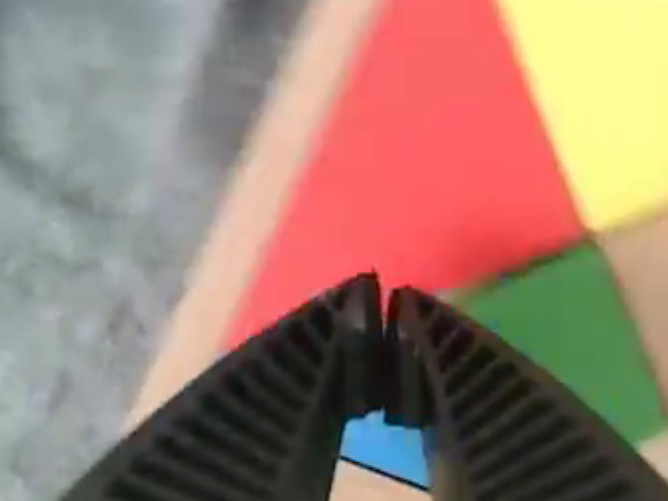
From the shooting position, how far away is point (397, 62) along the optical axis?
151 millimetres

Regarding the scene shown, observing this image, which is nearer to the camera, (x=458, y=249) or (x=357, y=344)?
(x=357, y=344)

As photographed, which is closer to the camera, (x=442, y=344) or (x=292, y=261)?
(x=442, y=344)

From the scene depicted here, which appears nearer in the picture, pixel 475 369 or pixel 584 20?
pixel 475 369

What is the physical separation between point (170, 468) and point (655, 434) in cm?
9.1

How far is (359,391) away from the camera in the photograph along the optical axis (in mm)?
118

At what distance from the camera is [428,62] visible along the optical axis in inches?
5.95

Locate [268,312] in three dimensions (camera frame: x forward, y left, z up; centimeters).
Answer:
(15.5, 1.1, -1.0)

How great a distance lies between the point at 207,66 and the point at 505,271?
65mm

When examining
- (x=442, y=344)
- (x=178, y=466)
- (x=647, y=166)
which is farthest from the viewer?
(x=647, y=166)

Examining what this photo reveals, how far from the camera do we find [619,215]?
0.149 meters

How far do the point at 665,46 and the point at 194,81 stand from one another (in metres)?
0.084

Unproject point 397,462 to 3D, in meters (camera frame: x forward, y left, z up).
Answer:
(0.153, -0.011, -0.035)

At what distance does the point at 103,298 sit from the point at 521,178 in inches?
2.99

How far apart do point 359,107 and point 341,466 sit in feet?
0.197

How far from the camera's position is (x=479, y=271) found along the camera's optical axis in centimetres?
15.2

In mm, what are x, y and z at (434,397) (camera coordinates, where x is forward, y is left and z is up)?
(106, -12, -17)

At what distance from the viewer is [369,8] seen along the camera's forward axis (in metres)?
0.151

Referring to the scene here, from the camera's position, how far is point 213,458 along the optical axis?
0.312 feet

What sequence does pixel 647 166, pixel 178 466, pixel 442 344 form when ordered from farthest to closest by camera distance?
pixel 647 166 > pixel 442 344 > pixel 178 466

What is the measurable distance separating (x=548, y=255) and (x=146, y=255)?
2.78 inches

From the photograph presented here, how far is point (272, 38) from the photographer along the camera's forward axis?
0.161 meters

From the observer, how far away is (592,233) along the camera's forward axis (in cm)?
15.0
